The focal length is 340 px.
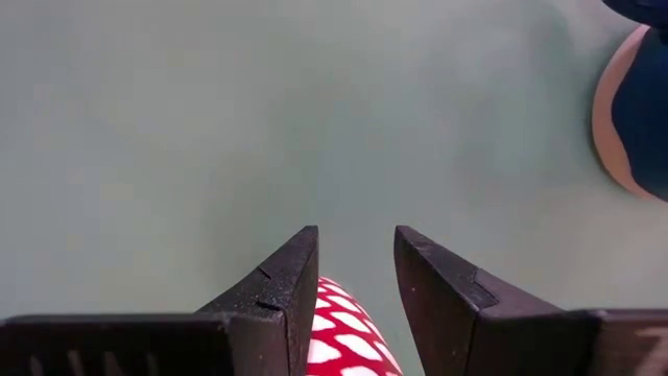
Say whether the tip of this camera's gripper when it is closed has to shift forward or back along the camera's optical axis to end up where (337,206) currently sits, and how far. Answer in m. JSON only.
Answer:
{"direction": "forward", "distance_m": 0.074}

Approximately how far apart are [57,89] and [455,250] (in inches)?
8.84

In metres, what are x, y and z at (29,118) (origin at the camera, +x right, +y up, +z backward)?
(-0.154, 0.036, -0.170)

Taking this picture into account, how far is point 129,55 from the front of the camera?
169mm

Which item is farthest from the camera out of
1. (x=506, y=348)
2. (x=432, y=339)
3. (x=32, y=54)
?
(x=32, y=54)

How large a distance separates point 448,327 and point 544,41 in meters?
0.175

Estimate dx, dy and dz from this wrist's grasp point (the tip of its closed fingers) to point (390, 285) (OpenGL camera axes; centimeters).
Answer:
(2.2, -3.6, -8.1)

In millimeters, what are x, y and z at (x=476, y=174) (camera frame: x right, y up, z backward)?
(78, 8, -185)

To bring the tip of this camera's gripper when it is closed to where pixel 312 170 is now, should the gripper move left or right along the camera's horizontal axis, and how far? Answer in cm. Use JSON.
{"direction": "left", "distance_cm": 2.1}

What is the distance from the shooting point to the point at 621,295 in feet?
0.649

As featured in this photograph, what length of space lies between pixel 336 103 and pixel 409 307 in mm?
115

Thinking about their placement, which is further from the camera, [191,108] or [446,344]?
[191,108]

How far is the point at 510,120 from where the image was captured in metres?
0.182

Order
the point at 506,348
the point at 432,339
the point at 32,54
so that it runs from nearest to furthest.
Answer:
the point at 506,348
the point at 432,339
the point at 32,54

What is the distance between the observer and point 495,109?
0.181m

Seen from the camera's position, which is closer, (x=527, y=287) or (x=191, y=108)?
(x=191, y=108)

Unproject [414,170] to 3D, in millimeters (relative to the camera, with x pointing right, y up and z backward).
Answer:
(44, 10, -183)

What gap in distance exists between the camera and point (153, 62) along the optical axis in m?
0.169

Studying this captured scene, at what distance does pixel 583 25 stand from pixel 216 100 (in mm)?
197

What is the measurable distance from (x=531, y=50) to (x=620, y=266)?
0.135 m

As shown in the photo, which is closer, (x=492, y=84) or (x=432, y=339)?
(x=432, y=339)

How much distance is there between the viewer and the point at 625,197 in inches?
7.51

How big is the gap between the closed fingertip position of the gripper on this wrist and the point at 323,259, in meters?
0.082

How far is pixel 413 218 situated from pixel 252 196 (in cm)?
8.8

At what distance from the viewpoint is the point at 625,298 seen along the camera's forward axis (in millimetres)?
198

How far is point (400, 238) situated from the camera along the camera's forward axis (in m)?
0.100

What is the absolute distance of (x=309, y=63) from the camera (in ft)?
0.569
